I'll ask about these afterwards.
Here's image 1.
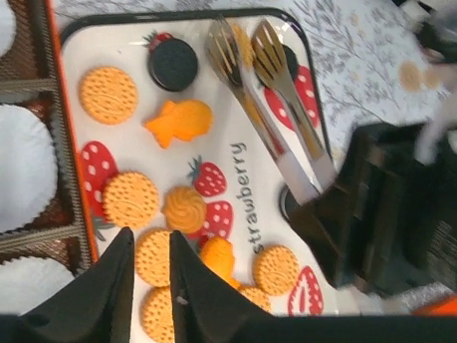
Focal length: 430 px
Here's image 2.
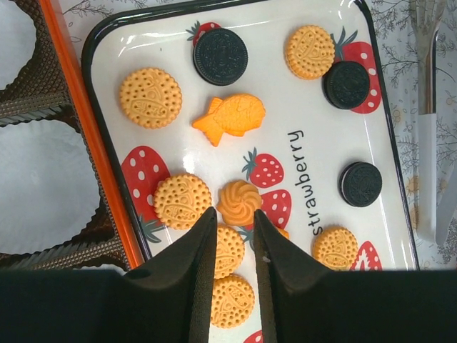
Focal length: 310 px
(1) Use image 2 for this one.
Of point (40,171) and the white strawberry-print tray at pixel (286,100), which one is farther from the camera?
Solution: The farther one is the white strawberry-print tray at pixel (286,100).
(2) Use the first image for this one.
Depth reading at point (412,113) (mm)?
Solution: Estimated at 565 millimeters.
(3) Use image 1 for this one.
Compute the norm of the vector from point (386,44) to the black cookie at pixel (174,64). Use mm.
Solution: 295 millimeters or so.
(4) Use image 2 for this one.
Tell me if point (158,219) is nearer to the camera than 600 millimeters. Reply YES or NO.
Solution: YES
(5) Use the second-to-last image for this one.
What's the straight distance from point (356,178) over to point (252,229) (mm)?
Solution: Roughly 190 millimeters.
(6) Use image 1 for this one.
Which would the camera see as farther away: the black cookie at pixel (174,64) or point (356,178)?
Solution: The black cookie at pixel (174,64) is further.
